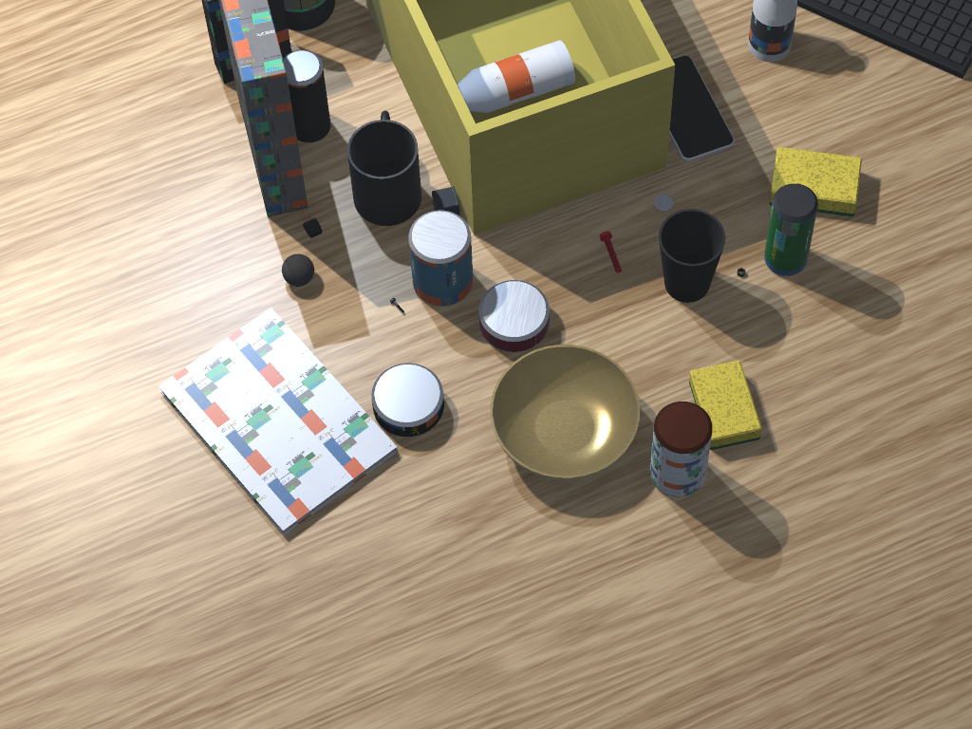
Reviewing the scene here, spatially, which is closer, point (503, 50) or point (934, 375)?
point (934, 375)

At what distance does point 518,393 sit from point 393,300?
0.203 m

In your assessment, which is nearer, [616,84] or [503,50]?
[616,84]

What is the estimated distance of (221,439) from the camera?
2815 mm

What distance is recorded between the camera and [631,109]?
285.1 cm

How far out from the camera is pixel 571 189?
9.694 ft

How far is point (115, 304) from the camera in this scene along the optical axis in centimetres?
292.1

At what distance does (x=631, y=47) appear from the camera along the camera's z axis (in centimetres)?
291.0

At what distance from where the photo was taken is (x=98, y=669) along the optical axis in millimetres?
2696

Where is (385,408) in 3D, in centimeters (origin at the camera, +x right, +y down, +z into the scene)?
(-11.8, 5.2, 280.6)

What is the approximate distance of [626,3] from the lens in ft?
9.387

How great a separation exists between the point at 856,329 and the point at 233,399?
753 millimetres

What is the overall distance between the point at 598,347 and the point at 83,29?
0.817m

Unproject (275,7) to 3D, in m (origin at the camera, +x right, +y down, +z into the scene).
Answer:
(-0.262, -0.446, 2.981)

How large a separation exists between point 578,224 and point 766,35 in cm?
34.7

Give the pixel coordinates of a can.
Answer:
(440, 257)

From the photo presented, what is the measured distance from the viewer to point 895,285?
114.61 inches
